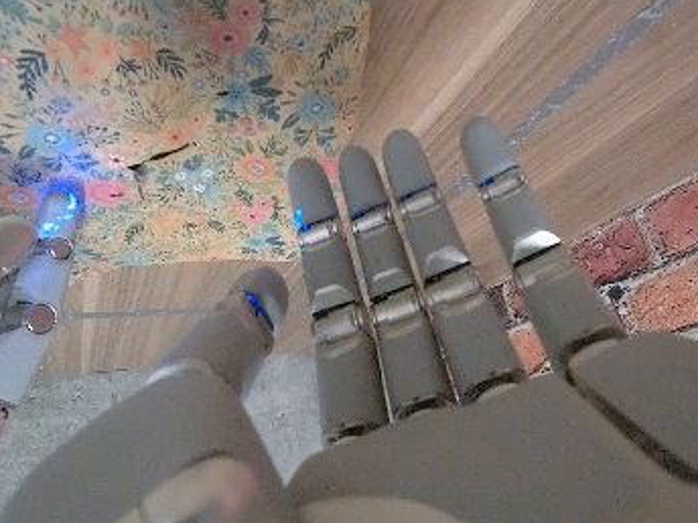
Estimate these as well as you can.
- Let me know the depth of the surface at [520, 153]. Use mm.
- 346 mm
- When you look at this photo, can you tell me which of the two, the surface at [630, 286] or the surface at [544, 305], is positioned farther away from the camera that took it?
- the surface at [630, 286]
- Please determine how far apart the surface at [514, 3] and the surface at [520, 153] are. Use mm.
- 138 mm
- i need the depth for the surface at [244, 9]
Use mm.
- 180 mm
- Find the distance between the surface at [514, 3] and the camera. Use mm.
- 223 mm
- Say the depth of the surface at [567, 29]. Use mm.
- 246 mm
